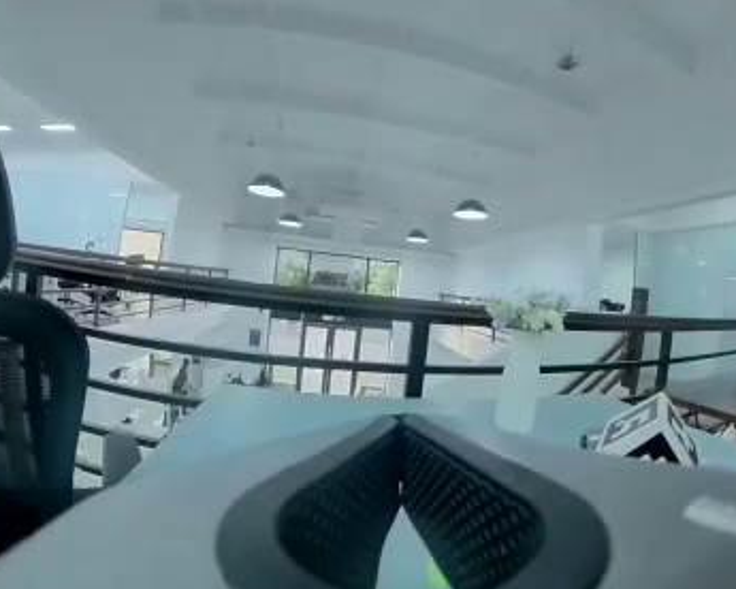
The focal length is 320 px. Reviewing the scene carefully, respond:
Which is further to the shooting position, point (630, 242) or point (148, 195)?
point (148, 195)

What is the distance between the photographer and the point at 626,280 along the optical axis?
14.279 ft

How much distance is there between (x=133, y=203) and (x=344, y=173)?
3.911 metres

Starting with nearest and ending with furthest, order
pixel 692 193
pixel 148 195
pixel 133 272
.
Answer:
pixel 133 272 < pixel 692 193 < pixel 148 195

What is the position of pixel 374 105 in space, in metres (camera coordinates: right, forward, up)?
(0.061, 4.128, 2.689)

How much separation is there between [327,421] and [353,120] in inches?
186.72

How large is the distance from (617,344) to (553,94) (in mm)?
3059

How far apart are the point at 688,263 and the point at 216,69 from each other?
717.1 centimetres

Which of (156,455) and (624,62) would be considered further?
(624,62)

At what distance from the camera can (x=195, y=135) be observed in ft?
15.569

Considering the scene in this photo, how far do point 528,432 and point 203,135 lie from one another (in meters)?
6.042

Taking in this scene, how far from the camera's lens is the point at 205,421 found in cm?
60.6

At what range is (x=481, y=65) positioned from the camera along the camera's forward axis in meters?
2.975

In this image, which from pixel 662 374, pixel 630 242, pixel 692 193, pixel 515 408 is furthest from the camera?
pixel 630 242

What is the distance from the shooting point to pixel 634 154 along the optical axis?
2857 mm

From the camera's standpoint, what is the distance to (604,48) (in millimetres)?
2172

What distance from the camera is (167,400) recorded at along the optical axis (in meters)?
1.073

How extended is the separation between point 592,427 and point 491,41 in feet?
11.644

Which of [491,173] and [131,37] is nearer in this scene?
[131,37]

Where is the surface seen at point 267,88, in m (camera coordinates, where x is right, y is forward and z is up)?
(-1.461, 3.917, 2.855)

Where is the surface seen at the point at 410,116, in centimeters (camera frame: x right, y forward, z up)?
(60.1, 424.7, 260.5)

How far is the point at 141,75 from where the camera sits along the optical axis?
3280 mm

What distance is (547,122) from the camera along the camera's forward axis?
373.5 centimetres
